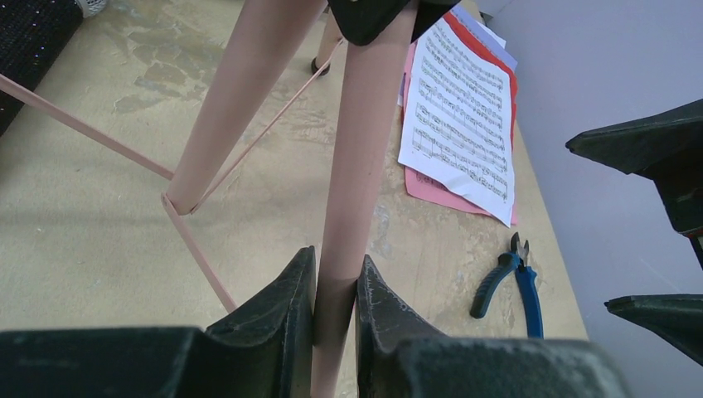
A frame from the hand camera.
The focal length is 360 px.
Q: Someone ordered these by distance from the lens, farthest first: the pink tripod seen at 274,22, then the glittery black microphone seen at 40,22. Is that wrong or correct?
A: Wrong
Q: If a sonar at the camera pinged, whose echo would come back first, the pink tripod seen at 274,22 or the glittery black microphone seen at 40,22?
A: The pink tripod
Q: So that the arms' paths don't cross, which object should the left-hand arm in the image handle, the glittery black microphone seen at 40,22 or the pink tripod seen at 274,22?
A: The glittery black microphone
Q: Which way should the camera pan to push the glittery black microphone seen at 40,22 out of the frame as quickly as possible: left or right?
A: Right
